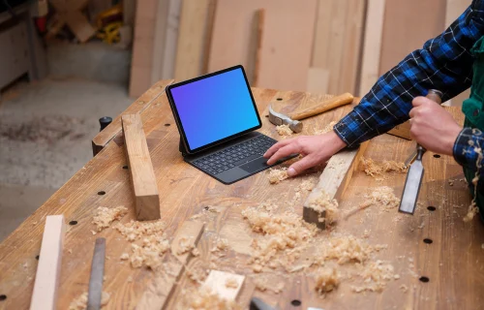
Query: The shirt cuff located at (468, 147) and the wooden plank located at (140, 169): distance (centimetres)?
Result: Approximately 85cm
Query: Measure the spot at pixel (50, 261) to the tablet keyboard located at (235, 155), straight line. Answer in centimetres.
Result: Approximately 72cm
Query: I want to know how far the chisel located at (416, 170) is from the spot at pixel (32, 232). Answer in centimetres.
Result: Approximately 96cm
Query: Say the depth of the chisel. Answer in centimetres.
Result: Approximately 221cm
